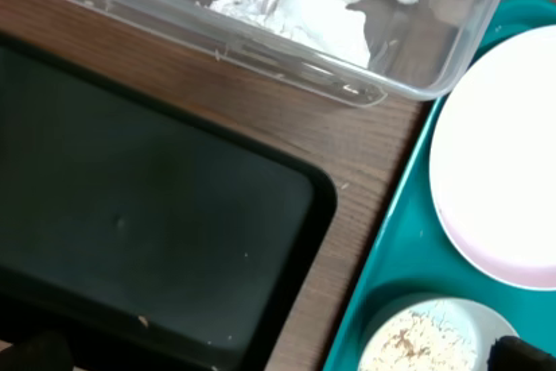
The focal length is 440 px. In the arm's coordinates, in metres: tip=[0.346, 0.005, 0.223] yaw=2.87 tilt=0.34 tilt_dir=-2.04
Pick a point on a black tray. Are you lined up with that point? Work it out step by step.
Black tray: at (84, 216)
Spot straight below the gripper: (259, 207)
Offset right in the picture ≈ -0.127 m
Offset up in the picture ≈ -0.007 m
Picture right, in the arm's axes = (cos(yaw), sin(yaw)) = (cos(2.87), sin(2.87)) = (-0.963, 0.268)
Picture up, in the arm's axes = (-sin(yaw), cos(yaw)) = (-0.268, -0.963)
Move = offset right × picture right + offset up × picture up = -0.127 × (-0.963, 0.268) + (-0.007) × (-0.268, -0.963) = (0.124, -0.027) m
New position = tip + move = (0.346, 0.005) + (0.124, -0.027) = (0.470, -0.022) m
Length of the move = √(0.124² + (-0.027)²) = 0.127 m
Lined up (within 0.02 m)? 0.127 ≥ 0.02, so no
